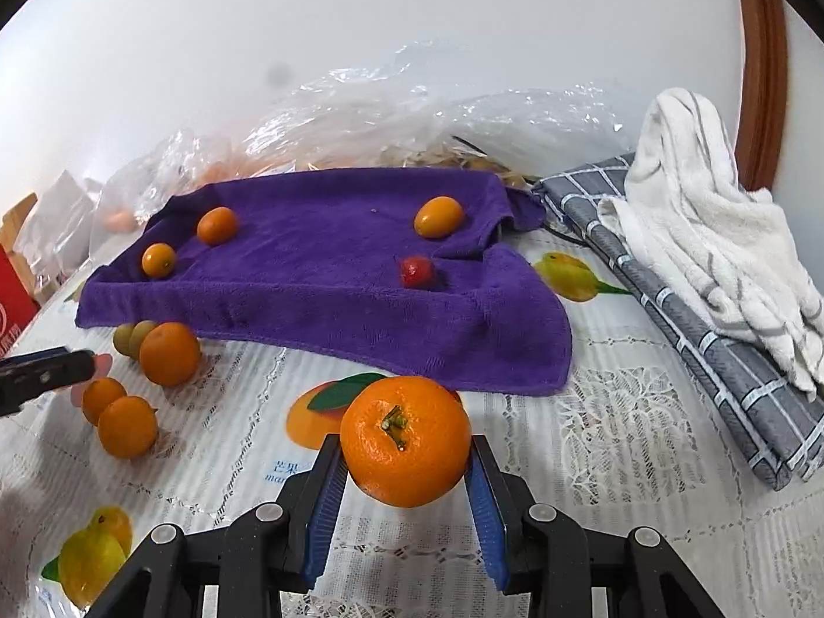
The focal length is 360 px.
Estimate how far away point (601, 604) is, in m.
0.091
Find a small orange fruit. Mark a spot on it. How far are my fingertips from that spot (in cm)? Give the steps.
Where the fingertips would meet: at (408, 452), depth ≈ 12.9 cm
Small orange fruit: at (403, 430), depth ≈ 9.7 cm
Ahead = object depth − fingertip depth = 9.7 − 12.9 = -3.2 cm
Right of the fingertips ≈ -0.2 cm
Down from the fingertips ≈ -1.5 cm
Distance = √(ahead² + right² + down²) = √((-3.2)² + (-0.2)² + (-1.5)²) = 3.5 cm
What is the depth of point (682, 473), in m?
0.125
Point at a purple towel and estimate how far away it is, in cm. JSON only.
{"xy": [293, 270], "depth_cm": 25.4}
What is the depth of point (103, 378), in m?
0.155
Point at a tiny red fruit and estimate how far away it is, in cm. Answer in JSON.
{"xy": [416, 270], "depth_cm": 21.3}
